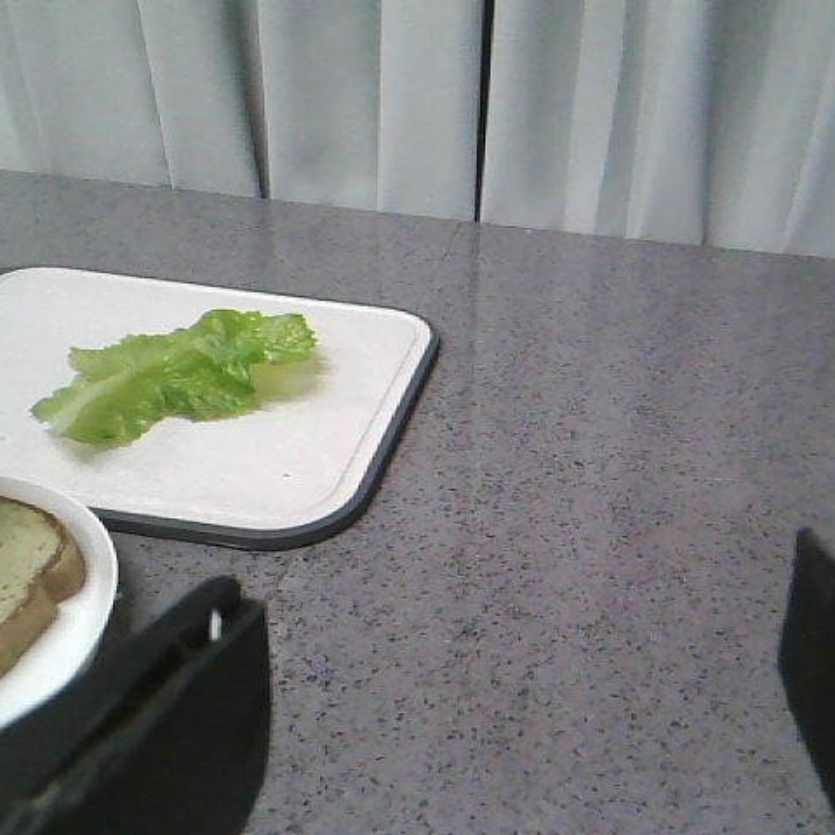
(1) If the bread slice located at (16, 557) were moved to the opposite side of the gripper, would it then be to the left of the gripper from the camera's view?
Solution: no
(2) Relative to the gripper in the camera image, which side does the bread slice located at (16, 557) leave unoccupied, left or right?
Solution: right
(3) Suppose two copies of the white plate located at (66, 644) slid sideways at the same speed in opposite directions. Which way, right or left, is the one that exits the photo first going?
Solution: left
